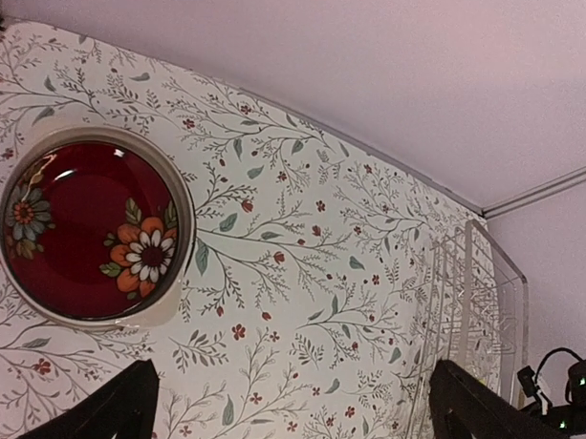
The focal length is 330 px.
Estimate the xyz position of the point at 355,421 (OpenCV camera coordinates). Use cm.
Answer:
(8.5, 27.6, 38.1)

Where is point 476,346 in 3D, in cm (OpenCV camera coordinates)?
(40.4, 28.1, 60.3)

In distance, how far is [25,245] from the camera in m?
0.204

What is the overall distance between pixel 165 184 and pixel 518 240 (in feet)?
2.907

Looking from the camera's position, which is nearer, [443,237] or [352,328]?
[352,328]

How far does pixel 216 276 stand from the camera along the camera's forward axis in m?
0.344

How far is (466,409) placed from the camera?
0.069 meters

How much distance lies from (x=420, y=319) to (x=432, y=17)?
0.465 meters

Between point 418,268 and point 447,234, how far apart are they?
0.522 ft

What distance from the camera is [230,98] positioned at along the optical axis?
430mm

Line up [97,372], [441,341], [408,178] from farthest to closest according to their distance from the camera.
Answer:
1. [408,178]
2. [441,341]
3. [97,372]

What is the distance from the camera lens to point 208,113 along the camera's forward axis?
0.402 m

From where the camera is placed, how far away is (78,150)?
247 mm

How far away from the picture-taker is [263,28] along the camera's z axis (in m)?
0.363

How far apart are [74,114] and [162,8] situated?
168 millimetres

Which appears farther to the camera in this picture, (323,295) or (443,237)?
(443,237)

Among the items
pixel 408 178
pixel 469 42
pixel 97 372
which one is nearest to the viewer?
pixel 97 372

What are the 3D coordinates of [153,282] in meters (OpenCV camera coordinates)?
(-0.117, 0.053, 0.254)

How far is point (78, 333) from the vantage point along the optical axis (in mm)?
245

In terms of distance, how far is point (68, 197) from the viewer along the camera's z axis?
23.8cm

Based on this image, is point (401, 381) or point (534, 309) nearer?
point (401, 381)

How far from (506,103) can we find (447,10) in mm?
228

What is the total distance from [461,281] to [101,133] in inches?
27.15
